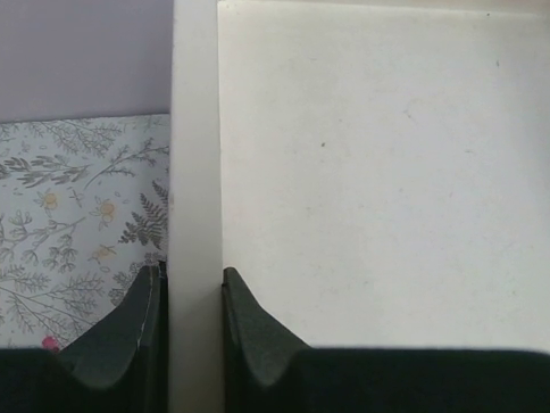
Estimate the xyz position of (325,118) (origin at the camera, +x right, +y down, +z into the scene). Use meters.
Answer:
(0.019, -0.034, 0.192)

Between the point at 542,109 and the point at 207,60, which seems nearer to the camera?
the point at 207,60

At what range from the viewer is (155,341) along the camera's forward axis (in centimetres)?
8.8

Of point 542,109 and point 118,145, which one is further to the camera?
point 118,145

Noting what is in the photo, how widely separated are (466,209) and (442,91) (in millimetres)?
51

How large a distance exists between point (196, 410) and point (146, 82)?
415 millimetres

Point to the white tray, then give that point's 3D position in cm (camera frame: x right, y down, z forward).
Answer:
[425, 182], at (5.5, -0.9, 19.3)

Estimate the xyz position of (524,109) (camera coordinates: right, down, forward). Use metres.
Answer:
(0.101, -0.039, 0.216)

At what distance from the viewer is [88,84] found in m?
0.455

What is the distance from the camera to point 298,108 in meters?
0.191

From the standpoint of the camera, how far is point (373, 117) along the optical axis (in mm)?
198

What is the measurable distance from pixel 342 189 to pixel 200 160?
66 millimetres

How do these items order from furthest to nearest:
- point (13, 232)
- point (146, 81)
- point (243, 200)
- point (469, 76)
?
point (146, 81), point (13, 232), point (469, 76), point (243, 200)

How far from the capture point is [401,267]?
0.582ft

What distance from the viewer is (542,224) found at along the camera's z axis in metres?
0.199

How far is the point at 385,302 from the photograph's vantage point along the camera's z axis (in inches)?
6.74

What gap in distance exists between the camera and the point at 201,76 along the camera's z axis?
14.6 centimetres

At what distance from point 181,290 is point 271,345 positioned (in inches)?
1.57
